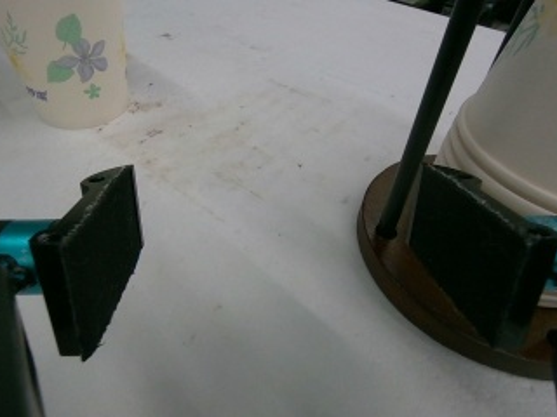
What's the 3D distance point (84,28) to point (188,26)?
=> About 17.2 centimeters, straight-line.
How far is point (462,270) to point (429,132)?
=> It's about 5.0 centimeters.
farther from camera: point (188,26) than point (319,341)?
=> yes
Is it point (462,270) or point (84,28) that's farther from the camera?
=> It's point (84,28).
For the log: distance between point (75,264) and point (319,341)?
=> Roughly 8.9 centimeters.
